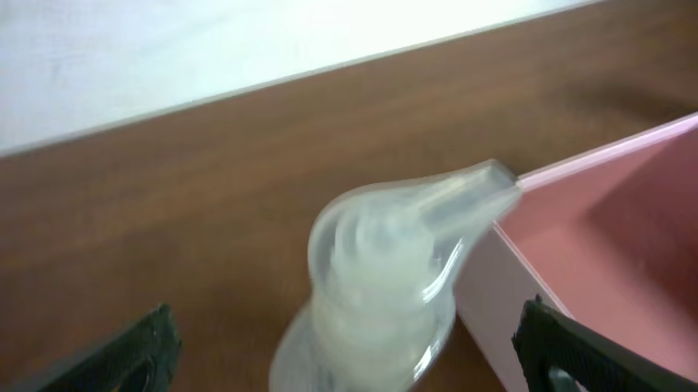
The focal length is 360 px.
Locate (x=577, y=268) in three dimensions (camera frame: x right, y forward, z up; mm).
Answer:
(169, 260, -53)

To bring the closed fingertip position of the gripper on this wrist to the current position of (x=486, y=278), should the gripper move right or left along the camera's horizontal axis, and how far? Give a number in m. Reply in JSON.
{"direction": "right", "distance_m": 0.075}

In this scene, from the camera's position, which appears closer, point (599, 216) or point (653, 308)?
point (653, 308)

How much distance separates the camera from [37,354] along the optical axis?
0.743 feet

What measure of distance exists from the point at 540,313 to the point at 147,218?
0.30m

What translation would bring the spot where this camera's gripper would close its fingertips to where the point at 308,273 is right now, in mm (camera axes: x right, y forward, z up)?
(-30, 165, -23)

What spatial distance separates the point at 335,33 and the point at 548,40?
301 millimetres

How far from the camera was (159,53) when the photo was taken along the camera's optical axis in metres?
0.34

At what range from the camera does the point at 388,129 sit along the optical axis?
0.36m

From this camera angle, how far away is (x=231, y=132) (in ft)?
1.20

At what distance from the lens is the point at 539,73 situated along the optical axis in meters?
0.43

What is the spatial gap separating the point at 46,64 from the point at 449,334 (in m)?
0.40

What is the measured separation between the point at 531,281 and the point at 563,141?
0.26 metres

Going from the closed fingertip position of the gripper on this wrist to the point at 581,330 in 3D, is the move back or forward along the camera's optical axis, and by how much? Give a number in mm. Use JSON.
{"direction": "back", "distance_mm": 21}

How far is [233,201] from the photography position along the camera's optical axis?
305 millimetres

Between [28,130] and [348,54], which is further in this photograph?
[348,54]

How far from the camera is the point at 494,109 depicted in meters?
0.39

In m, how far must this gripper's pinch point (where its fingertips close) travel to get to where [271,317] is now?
0.16

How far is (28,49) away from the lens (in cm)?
29.4

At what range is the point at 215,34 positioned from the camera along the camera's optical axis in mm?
349

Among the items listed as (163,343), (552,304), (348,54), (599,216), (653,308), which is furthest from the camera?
(348,54)

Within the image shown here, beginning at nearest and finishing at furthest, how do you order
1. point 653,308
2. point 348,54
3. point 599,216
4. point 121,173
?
1. point 653,308
2. point 599,216
3. point 121,173
4. point 348,54

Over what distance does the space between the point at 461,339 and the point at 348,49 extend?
34.4 cm

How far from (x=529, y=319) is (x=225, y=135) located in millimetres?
336

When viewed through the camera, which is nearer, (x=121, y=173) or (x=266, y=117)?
(x=121, y=173)

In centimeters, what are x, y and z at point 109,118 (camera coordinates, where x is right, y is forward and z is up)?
(-24.8, 36.2, 8.1)

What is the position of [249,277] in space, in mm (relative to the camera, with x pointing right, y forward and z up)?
(-74, 259, -59)
